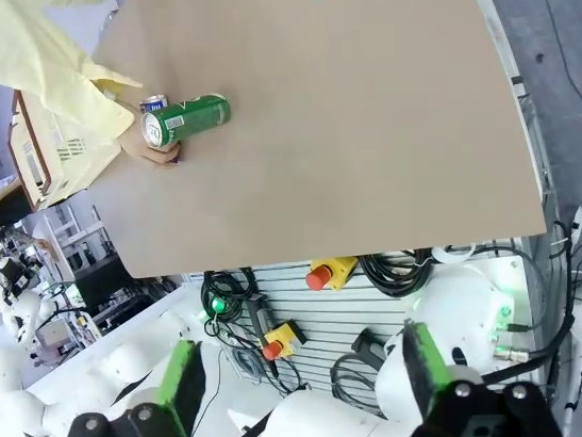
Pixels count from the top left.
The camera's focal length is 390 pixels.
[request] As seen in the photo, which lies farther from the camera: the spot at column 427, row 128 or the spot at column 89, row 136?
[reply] The spot at column 89, row 136.
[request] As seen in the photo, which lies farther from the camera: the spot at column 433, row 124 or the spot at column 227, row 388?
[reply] The spot at column 227, row 388.
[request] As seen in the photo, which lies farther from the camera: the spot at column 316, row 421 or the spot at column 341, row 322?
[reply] The spot at column 341, row 322.
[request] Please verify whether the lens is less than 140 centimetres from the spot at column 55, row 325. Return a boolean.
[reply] False
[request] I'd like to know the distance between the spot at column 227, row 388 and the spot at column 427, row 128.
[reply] 123.7 centimetres.
